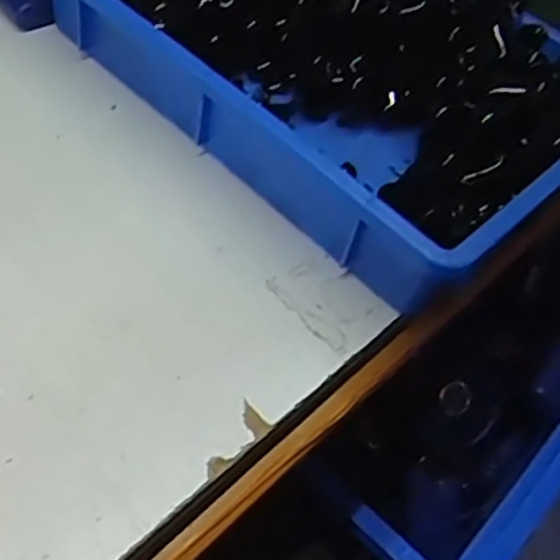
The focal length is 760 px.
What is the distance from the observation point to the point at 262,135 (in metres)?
0.518

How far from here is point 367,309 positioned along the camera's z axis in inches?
20.71

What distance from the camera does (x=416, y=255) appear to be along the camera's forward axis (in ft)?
1.577

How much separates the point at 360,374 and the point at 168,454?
14.3cm

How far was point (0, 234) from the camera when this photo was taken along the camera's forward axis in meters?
0.510

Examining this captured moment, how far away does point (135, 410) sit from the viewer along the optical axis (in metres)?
0.448

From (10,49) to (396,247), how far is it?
0.377 metres

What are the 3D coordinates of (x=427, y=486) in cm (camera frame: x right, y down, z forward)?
(12.1, 17.1, 66.5)

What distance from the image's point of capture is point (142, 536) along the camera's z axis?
15.87 inches

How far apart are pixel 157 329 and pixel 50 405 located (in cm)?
8.4

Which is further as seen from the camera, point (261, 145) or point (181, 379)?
point (261, 145)

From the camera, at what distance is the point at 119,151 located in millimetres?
575

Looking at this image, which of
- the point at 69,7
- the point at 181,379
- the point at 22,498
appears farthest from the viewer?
the point at 69,7

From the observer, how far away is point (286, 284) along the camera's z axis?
1.735ft

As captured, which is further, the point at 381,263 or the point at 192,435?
the point at 381,263

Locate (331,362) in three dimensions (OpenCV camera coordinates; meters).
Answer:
(0.032, 0.052, 0.493)

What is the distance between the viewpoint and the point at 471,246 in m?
0.480

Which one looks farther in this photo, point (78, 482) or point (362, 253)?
point (362, 253)

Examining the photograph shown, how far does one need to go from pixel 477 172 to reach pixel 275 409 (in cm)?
24.1

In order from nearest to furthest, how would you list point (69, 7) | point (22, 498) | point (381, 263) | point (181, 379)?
1. point (22, 498)
2. point (181, 379)
3. point (381, 263)
4. point (69, 7)

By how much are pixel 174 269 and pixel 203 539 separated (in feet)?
0.582

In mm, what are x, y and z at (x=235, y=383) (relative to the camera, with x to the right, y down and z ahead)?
(-28, 63, 470)
